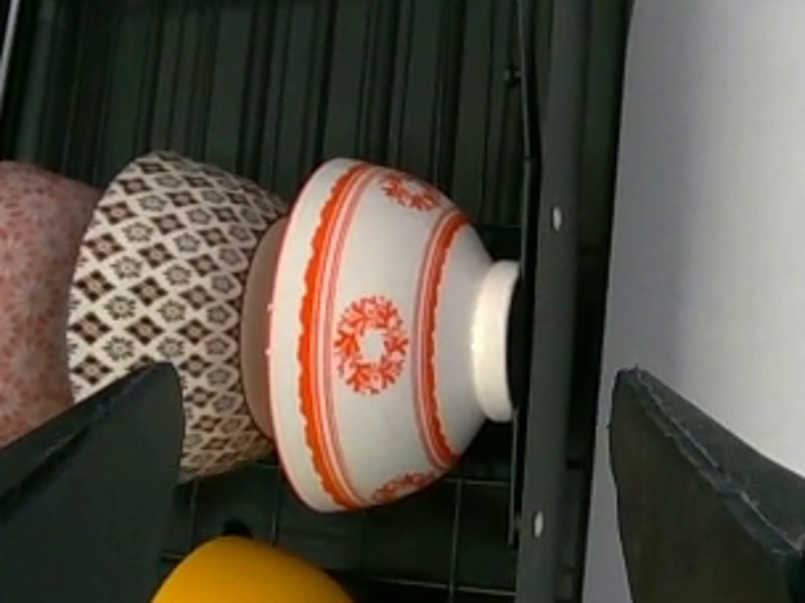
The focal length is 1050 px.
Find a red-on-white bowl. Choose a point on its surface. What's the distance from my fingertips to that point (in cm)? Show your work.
Where the fingertips would meet: pixel (388, 389), depth ≈ 14.9 cm
Red-on-white bowl: pixel (390, 300), depth ≈ 29.2 cm
Ahead = object depth - fingertip depth = 29.2 - 14.9 = 14.3 cm
Right of the fingertips ≈ -0.5 cm
Down from the fingertips ≈ -0.7 cm
Total distance = √(ahead² + right² + down²) = √(14.3² + (-0.5)² + (-0.7)²) = 14.3 cm
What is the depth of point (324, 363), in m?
0.287
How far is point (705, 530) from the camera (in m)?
0.094
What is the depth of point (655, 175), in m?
0.413
